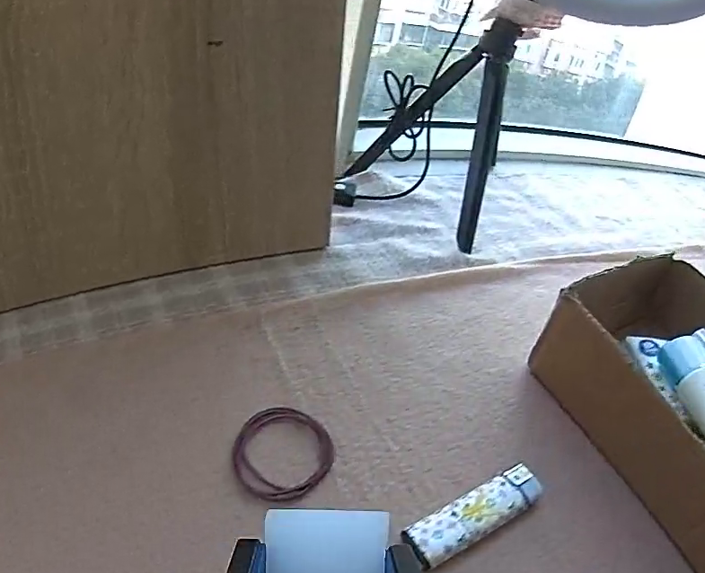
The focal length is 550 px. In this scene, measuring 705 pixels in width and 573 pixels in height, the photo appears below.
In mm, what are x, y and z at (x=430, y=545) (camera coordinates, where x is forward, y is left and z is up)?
(225, -36, -114)

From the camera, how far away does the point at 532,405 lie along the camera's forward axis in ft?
1.042

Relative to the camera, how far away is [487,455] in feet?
0.927

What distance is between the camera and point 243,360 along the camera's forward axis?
0.305 m

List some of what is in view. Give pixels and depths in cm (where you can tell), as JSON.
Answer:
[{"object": "patterned lighter", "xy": [471, 519], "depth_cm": 23.9}, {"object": "white cylinder", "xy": [326, 552], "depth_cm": 10.5}, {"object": "ring light tripod", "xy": [488, 97]}, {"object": "box", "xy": [618, 384], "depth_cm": 27.8}]

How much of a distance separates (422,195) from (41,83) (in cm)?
33.3

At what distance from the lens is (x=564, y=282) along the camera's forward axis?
0.430 m

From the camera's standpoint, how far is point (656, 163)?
0.741m

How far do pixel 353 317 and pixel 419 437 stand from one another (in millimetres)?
95

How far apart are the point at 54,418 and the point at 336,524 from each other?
0.691ft

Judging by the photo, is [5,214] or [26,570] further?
[5,214]

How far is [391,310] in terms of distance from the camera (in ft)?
1.182

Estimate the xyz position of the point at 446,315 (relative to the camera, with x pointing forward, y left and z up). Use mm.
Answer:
(367, -63, -18)

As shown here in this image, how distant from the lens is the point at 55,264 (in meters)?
0.312

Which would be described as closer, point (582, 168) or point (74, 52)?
point (74, 52)

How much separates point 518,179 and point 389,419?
383 millimetres

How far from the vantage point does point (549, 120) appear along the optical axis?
2.192 ft

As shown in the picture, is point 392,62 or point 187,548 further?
point 392,62
